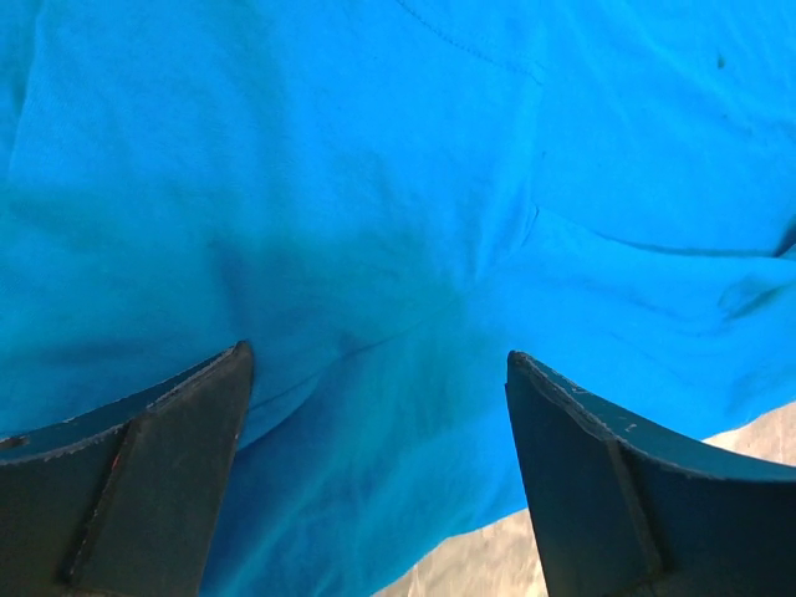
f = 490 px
Is the gripper pointing at the blue cloth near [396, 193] tightly enough, meaning within 4 centimeters? Yes or no?
yes
How far does the hand have to reach forward to get level with the blue cloth? [centimetres]
5.9 centimeters
